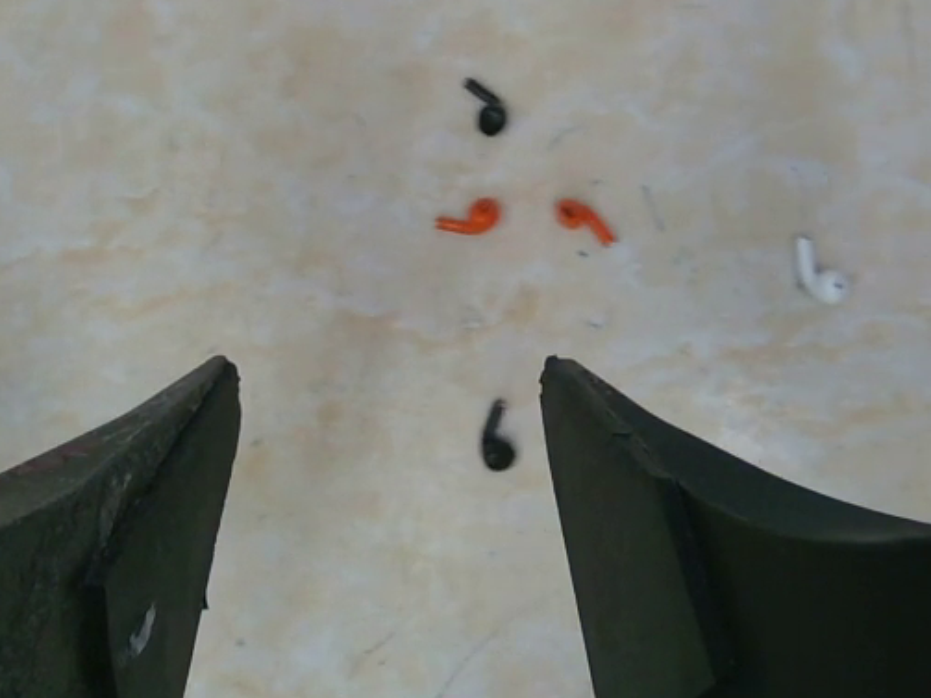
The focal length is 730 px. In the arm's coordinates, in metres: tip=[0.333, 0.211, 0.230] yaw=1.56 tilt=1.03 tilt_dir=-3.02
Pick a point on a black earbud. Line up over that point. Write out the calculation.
Black earbud: at (496, 437)
Spot straight below the gripper: (495, 373)
Error right in the image ≈ 0.000 m
Error up in the image ≈ -0.031 m
Image right, in the arm's axes = (cos(yaw), sin(yaw)) = (cos(1.56), sin(1.56)) = (0.011, 1.000)
Image up, in the arm's axes = (-sin(yaw), cos(yaw)) = (-1.000, 0.011)
Move = error right · image right + error up · image up = 0.000 · (0.011, 1.000) + (-0.031) · (-1.000, 0.011) = (0.031, 0.000) m
New position = tip + move = (0.333, 0.211) + (0.031, 0.000) = (0.364, 0.211) m
Distance to move = √(0.031² + 0.000²) = 0.031 m
Lined up already (within 0.02 m)? 0.031 ≥ 0.02, so no
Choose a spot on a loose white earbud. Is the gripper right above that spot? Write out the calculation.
Loose white earbud: at (826, 287)
Spot straight below the gripper: (495, 373)
Error right in the image ≈ 0.150 m
Error up in the image ≈ 0.038 m
Image right, in the arm's axes = (cos(yaw), sin(yaw)) = (cos(1.56), sin(1.56)) = (0.011, 1.000)
Image up, in the arm's axes = (-sin(yaw), cos(yaw)) = (-1.000, 0.011)
Move = error right · image right + error up · image up = 0.150 · (0.011, 1.000) + 0.038 · (-1.000, 0.011) = (-0.036, 0.150) m
New position = tip + move = (0.333, 0.211) + (-0.036, 0.150) = (0.297, 0.361) m
Distance to move = √((-0.036)² + 0.150²) = 0.154 m
Lined up (within 0.02 m)? 0.154 ≥ 0.02, so no
